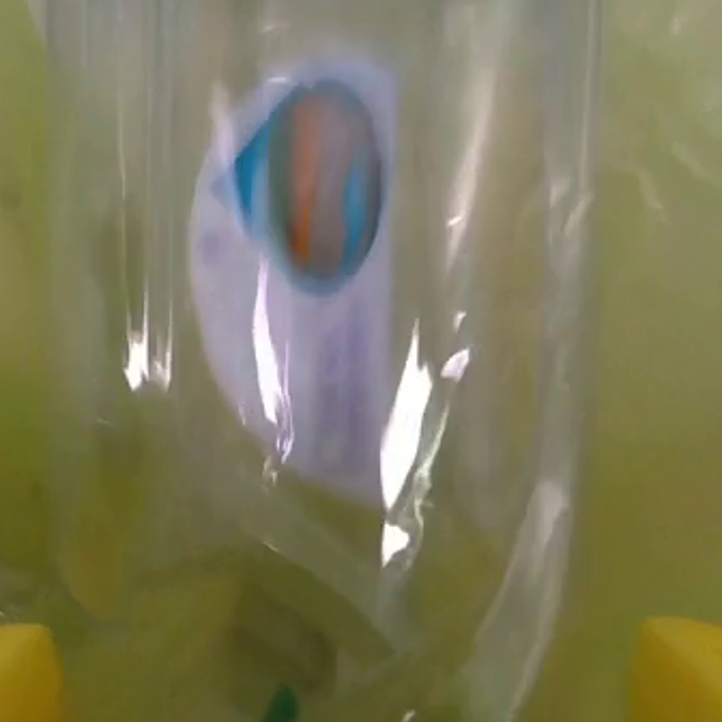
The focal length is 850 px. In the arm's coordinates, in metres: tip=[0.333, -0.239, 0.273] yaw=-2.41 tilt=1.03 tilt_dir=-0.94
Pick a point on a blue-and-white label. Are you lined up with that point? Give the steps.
Blue-and-white label: at (291, 284)
Where the gripper would land, going straight down: (298, 716)
Offset right in the image ~ -0.007 m
Offset up in the image ~ 0.051 m
Image right, in the arm's axes = (cos(yaw), sin(yaw)) = (cos(-2.41), sin(-2.41)) = (-0.744, -0.668)
Image up, in the arm's axes = (-sin(yaw), cos(yaw)) = (0.668, -0.744)
Move = offset right * image right + offset up * image up = -0.007 * (-0.744, -0.668) + 0.051 * (0.668, -0.744) = (0.039, -0.033) m
Goal = tip + move = (0.333, -0.239) + (0.039, -0.033) = (0.372, -0.272) m
Length of the move = sqrt(0.039**2 + (-0.033)**2) = 0.051 m
Lined up (within 0.02 m)? 0.051 >= 0.02, so no
